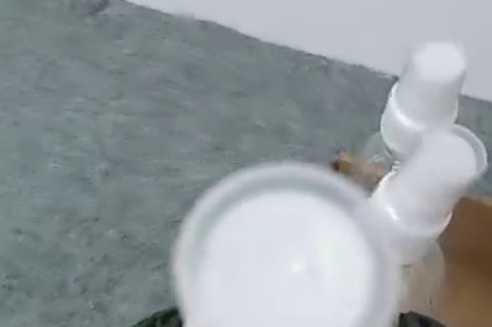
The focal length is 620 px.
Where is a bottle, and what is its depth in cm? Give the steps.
Position in the image: (424, 96)
Opposite edges: (388, 95), (449, 126)
Apparent span = √((449 − 388)² + (126 − 95)²) = 68 px
True span ≈ 2.2 cm
Distance = focal length × true span / apparent span = 620 × 2.2 / 68 = 20.1 cm
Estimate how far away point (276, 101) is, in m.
0.40
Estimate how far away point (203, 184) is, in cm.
35.5
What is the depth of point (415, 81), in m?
0.19
